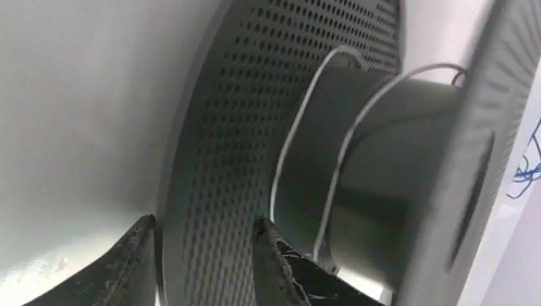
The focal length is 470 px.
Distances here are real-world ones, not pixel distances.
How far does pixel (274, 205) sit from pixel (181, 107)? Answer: 6.8 cm.
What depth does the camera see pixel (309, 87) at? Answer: 19.4 cm.
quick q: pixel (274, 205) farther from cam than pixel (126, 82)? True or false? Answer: True.
